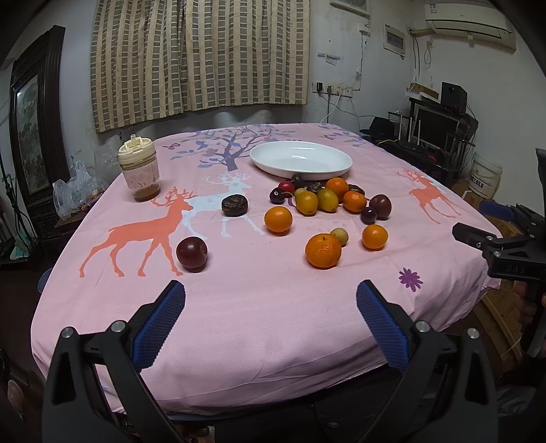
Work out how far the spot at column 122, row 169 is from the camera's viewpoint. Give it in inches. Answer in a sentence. In this image, the depth of the spot at column 122, row 169 is roughly 13.2 inches.
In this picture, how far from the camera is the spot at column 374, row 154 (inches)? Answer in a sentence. The spot at column 374, row 154 sits 24.5 inches from the camera.
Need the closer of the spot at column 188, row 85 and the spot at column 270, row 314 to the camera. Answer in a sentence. Out of the spot at column 188, row 85 and the spot at column 270, row 314, closest to the camera is the spot at column 270, row 314.
